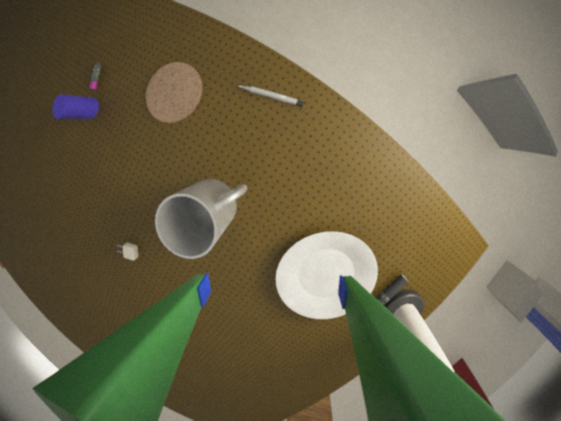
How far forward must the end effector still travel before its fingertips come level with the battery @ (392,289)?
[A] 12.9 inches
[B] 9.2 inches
B
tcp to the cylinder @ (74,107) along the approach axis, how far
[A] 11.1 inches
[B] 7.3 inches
B
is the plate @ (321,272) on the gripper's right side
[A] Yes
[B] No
A
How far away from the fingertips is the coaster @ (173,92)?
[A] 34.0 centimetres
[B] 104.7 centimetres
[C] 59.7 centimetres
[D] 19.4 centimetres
A
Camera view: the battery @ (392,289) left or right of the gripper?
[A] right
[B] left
A
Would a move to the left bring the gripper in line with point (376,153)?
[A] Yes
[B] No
B
